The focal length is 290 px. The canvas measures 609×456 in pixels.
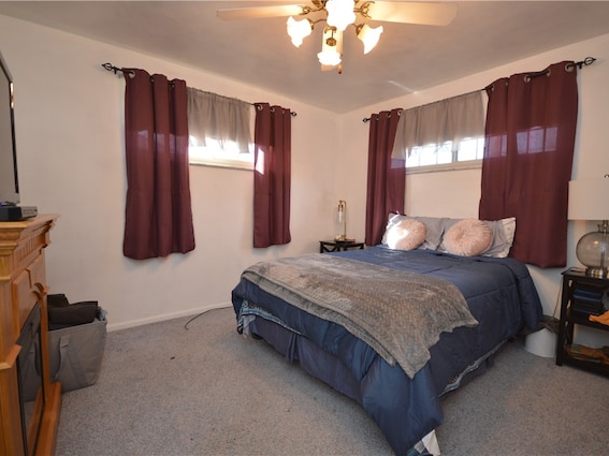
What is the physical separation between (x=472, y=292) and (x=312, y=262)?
108 centimetres

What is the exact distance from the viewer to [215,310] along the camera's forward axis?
3.17m

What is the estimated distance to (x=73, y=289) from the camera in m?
2.47

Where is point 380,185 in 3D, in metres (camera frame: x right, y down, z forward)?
(0.94, -0.53, 3.60)

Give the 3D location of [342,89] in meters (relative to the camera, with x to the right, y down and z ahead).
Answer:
(0.43, -1.58, 3.35)

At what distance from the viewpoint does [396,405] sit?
123cm

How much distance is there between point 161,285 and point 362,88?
2.98 m

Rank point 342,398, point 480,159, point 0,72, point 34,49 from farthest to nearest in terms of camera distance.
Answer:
point 480,159 > point 34,49 > point 342,398 > point 0,72

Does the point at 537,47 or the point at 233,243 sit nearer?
the point at 537,47

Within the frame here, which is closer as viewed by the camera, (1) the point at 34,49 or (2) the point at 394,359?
(2) the point at 394,359

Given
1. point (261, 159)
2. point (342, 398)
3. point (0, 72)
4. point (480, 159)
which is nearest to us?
point (0, 72)

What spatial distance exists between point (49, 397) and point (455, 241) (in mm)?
2991

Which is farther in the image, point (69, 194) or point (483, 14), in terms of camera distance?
point (69, 194)

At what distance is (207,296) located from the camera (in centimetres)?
317

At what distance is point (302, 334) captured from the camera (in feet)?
5.89

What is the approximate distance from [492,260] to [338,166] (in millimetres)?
2445

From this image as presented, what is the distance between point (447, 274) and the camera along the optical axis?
1966mm

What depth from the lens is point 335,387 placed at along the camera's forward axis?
166cm

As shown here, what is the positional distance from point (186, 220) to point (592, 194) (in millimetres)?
3211

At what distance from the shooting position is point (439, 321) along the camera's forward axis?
4.73 feet

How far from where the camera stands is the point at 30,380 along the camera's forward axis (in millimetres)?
1205

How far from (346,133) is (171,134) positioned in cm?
237

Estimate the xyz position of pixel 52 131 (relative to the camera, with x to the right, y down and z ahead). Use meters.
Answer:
(-1.97, -0.76, 2.35)
